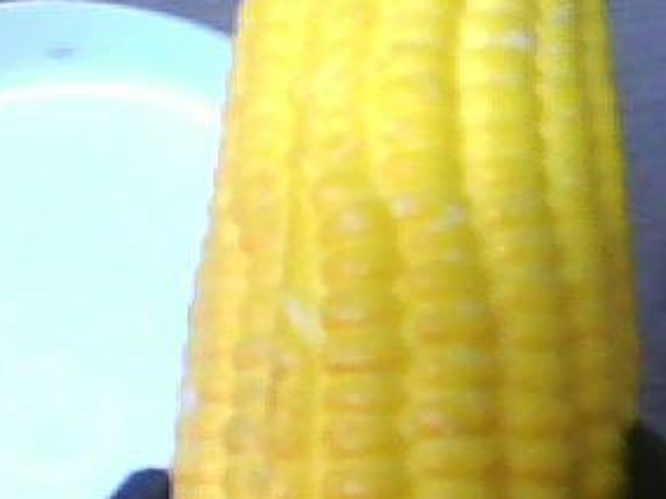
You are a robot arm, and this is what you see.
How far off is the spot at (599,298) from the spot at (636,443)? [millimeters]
About 13 millimeters, straight-line.
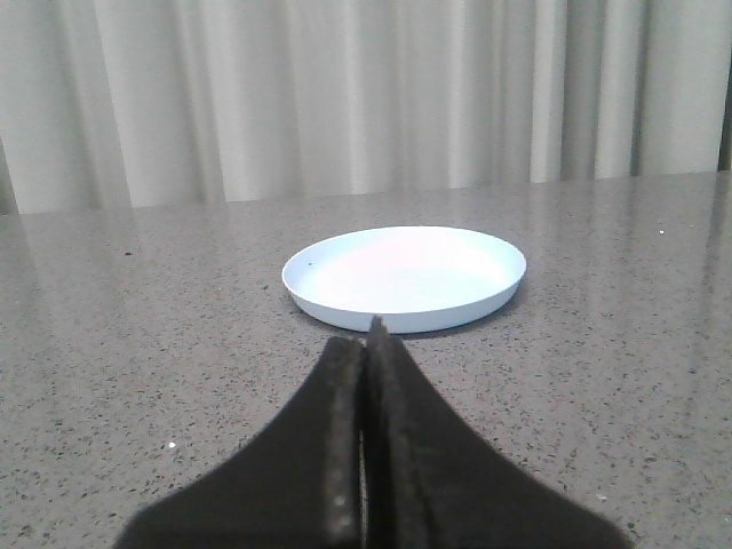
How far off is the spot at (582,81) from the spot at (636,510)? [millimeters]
About 591 millimeters, straight-line.
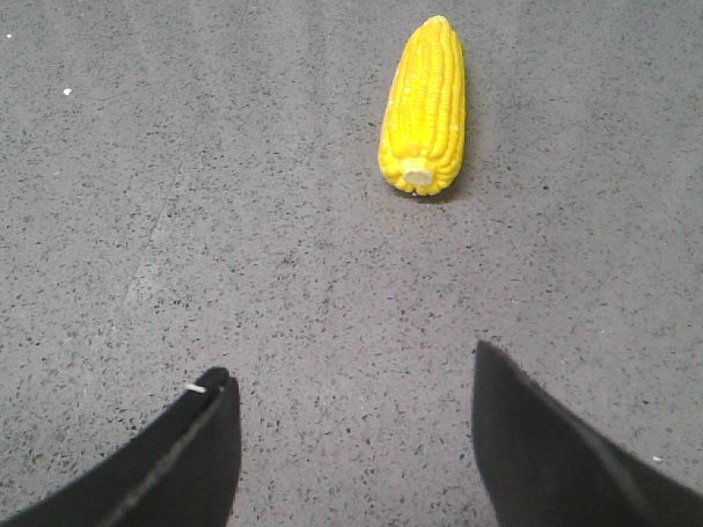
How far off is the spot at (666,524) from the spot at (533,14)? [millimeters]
About 508 millimeters, straight-line.
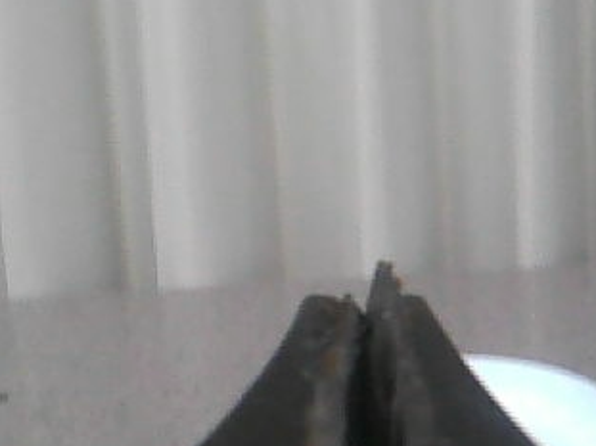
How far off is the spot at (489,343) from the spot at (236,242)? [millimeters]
About 255 millimeters, straight-line.
